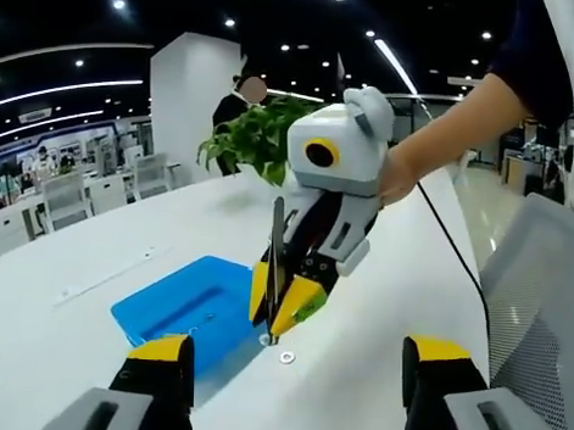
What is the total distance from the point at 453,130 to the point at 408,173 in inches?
2.98

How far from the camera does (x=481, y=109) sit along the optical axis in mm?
208

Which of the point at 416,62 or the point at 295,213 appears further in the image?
the point at 416,62

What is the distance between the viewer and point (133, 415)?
4.6 centimetres

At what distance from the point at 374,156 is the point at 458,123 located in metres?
0.14

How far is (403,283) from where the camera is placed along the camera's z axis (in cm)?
34.1

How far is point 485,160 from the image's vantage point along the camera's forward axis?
4.66 metres

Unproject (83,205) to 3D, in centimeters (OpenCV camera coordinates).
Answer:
(-186.2, -10.8, 180.9)

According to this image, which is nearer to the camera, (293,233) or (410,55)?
(293,233)

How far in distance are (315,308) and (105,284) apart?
399mm

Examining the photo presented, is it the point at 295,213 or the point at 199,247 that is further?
the point at 199,247

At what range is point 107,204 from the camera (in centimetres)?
213.2

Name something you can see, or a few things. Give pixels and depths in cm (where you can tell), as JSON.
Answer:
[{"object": "grey mesh chair", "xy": [559, 320]}, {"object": "tweezers", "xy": [276, 261], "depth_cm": 17.7}]

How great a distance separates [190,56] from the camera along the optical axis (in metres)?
2.78

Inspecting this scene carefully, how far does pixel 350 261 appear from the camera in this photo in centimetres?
17.8

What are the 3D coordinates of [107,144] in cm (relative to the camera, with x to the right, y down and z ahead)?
(-233.7, -93.7, 267.2)

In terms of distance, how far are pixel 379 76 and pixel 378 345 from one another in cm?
577.1

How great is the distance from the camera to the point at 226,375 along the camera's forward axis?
209mm
